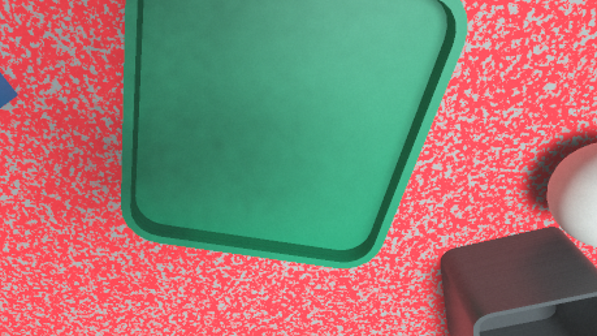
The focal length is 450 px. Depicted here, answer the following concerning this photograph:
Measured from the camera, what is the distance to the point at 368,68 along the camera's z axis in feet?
0.874

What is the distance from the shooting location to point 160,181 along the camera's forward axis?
11.56 inches

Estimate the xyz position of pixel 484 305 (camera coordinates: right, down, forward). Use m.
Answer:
(0.119, 0.088, 0.289)

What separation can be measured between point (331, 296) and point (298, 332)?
4.9 cm

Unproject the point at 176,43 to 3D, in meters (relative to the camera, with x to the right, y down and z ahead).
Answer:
(-0.069, -0.069, 0.252)

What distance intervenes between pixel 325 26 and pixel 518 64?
0.117m

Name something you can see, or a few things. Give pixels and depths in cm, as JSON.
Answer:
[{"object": "tray", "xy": [278, 102], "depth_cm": 27.3}]

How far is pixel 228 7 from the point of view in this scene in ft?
0.804

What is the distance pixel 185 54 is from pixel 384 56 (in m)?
0.114

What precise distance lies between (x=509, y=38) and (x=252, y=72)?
0.485 ft

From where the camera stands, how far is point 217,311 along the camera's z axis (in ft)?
1.174

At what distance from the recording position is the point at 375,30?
0.841 feet

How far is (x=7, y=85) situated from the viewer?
0.256m

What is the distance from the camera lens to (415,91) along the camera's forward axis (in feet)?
0.903

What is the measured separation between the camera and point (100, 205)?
303 mm
